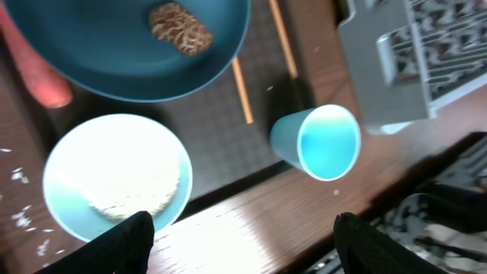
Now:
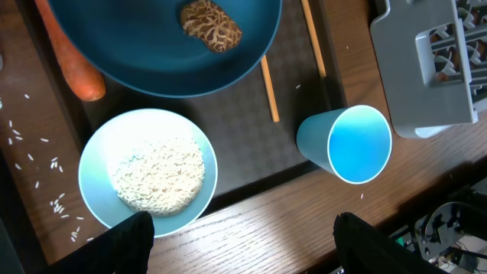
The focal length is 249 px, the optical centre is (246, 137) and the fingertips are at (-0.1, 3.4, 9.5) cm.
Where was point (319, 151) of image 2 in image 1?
[291, 151]
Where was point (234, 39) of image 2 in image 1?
[204, 42]
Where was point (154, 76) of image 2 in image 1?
[123, 80]
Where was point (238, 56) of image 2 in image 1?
[209, 59]
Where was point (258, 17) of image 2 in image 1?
[227, 21]
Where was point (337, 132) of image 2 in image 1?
[308, 131]
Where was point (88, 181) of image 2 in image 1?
[55, 191]
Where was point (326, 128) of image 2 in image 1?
[296, 129]
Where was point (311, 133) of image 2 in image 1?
[283, 134]
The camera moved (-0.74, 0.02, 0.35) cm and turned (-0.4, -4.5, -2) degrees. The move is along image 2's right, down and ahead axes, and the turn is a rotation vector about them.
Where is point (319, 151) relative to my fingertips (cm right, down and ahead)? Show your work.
Same point in image 1: (291, 151)
Lens distortion: small
Corrected for the turn = (291, 151) rotated by (0.4, 4.5, 2) degrees = (311, 151)
Parallax in x = 311 − 319 = -8 px, too small to triangulate
Depth ≈ 25.3 cm
Right of the camera = (x − centre x) × depth / focal length = (319 − 246) × 25.3 / 249 = 7.4 cm
Down from the camera = (y − centre y) × depth / focal length = (151 − 137) × 25.3 / 249 = 1.4 cm
Offset = (right, down, depth) − fingertips = (7.4, 1.4, 25.3) − (-0.1, 3.4, 9.5) = (7.5, -2.0, 15.8) cm
Would closing now pinch that exact spot? no
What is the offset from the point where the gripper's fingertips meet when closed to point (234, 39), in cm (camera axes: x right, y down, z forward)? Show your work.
Same point in image 1: (204, 42)
Lens distortion: small
Corrected for the turn = (204, 42) rotated by (0.4, 4.5, 2) degrees = (227, 40)
Parallax in x = 227 − 234 = -7 px, too small to triangulate
Depth ≈ 25.8 cm
Right of the camera = (x − centre x) × depth / focal length = (234 − 246) × 25.8 / 249 = -1.2 cm
Down from the camera = (y − centre y) × depth / focal length = (39 − 137) × 25.8 / 249 = -10.2 cm
Offset = (right, down, depth) − fingertips = (-1.2, -10.2, 25.8) − (-0.1, 3.4, 9.5) = (-1.1, -13.6, 16.3) cm
Would closing now pinch that exact spot? no
